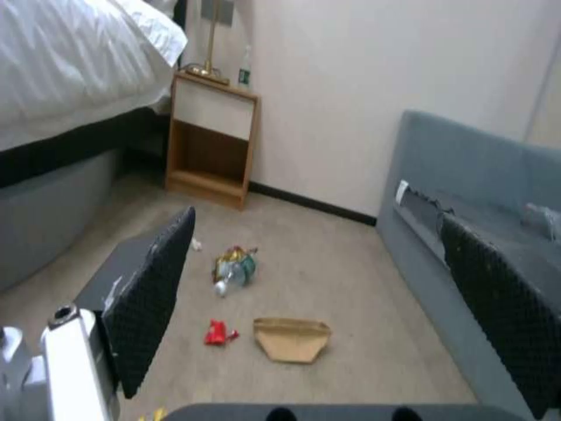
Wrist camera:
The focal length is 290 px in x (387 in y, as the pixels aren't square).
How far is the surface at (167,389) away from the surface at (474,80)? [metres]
1.82 metres
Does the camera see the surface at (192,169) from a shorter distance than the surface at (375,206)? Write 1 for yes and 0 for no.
1
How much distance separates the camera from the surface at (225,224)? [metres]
1.23 metres
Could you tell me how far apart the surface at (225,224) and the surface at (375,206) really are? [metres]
0.97 metres
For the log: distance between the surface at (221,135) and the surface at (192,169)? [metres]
0.20 metres
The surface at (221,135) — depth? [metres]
1.50 metres
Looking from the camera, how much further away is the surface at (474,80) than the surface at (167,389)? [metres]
0.99 metres
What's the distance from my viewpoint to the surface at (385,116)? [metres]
1.60 metres
